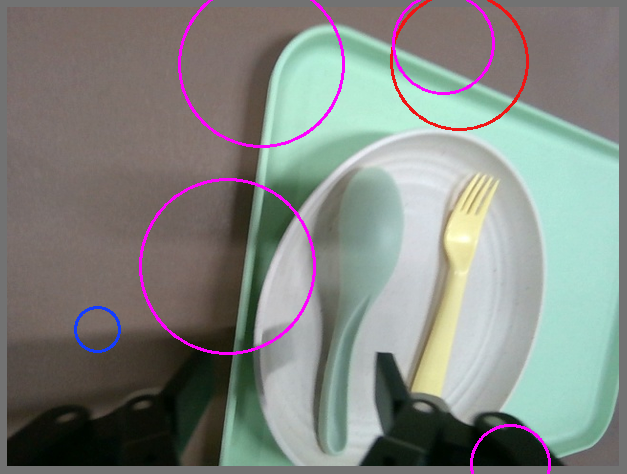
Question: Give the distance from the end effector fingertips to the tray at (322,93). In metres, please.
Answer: 0.136 m

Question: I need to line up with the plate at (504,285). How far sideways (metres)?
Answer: 0.139 m right

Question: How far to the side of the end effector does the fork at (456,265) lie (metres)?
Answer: 0.096 m right

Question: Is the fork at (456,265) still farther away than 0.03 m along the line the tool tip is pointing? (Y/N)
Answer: Y

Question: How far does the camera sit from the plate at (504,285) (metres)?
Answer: 0.251 m

